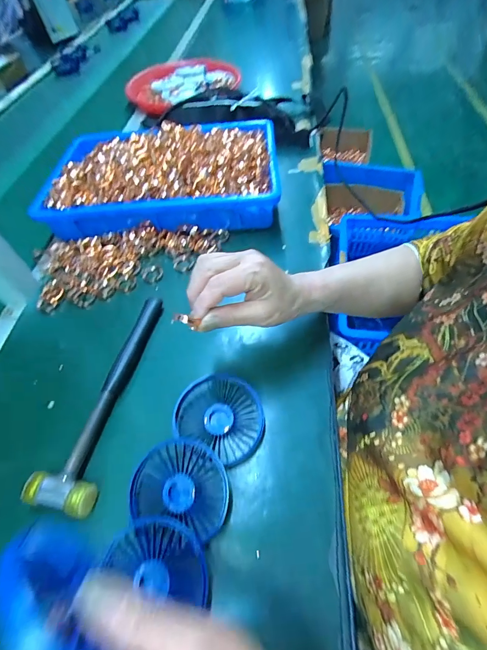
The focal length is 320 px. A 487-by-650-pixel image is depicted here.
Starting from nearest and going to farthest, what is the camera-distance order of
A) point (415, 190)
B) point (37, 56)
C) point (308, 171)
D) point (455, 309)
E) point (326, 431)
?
1. point (455, 309)
2. point (326, 431)
3. point (308, 171)
4. point (37, 56)
5. point (415, 190)

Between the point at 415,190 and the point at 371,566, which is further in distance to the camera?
the point at 415,190

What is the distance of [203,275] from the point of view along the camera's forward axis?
0.924 feet

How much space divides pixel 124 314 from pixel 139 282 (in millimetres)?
51

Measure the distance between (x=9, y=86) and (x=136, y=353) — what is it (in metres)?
0.98

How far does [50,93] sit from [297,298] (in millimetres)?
1002

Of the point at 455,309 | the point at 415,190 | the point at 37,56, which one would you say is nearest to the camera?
the point at 455,309

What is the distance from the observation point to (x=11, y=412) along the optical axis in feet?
1.14

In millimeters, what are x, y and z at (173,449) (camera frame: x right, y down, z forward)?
(-65, 116, 302)

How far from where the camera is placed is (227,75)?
0.82 m

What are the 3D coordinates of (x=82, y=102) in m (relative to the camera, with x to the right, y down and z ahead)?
(-0.482, -0.669, 0.973)

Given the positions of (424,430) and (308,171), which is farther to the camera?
(308,171)

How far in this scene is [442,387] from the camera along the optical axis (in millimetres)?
209

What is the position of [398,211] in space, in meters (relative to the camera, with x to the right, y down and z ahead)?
(0.596, -0.437, 1.250)

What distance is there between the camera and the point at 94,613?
148 mm

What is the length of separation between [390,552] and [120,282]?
1.341 ft

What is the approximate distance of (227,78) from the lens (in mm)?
816

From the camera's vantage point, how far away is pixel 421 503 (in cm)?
18.9

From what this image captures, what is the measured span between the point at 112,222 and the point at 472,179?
2.13 metres

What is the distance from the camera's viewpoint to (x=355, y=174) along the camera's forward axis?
1245 millimetres

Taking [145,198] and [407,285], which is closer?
[407,285]

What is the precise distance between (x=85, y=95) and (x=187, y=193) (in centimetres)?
79.4

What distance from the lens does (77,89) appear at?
3.050ft
